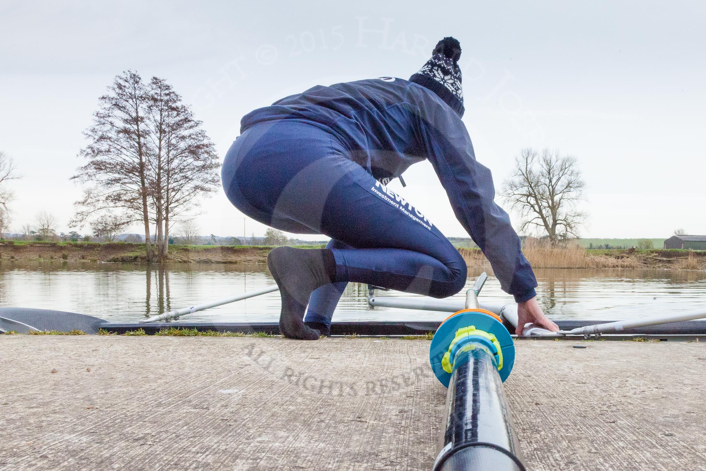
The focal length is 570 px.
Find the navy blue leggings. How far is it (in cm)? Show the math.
Pixel: (338, 210)
Opposite edges: (236, 140), (455, 293)
Size in pixels = √((455 − 236)² + (293 − 140)²) = 267 px
Actual size ≈ 67.1 cm
Distance = focal length × actual size / size in pixels = 570 × 67.1 / 267 = 143.2 cm
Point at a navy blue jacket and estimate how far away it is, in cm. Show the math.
Pixel: (408, 140)
Opposite edges: (317, 85), (535, 280)
Size in pixels = √((535 − 317)² + (280 − 85)²) = 292 px
Actual size ≈ 74.6 cm
Distance = focal length × actual size / size in pixels = 570 × 74.6 / 292 = 145.6 cm
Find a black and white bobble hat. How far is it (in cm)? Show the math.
Pixel: (443, 73)
Opposite edges: (439, 41), (460, 116)
Size in pixels = √((460 − 439)² + (116 − 41)²) = 78 px
Actual size ≈ 21.5 cm
Distance = focal length × actual size / size in pixels = 570 × 21.5 / 78 = 157.1 cm
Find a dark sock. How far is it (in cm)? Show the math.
Pixel: (299, 284)
Opposite edges: (293, 337), (304, 248)
Size in pixels = √((304 − 293)² + (337 − 248)²) = 90 px
Actual size ≈ 23.3 cm
Distance = focal length × actual size / size in pixels = 570 × 23.3 / 90 = 147.6 cm
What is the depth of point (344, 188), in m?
1.37
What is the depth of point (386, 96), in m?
1.46
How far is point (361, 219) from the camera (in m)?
1.43
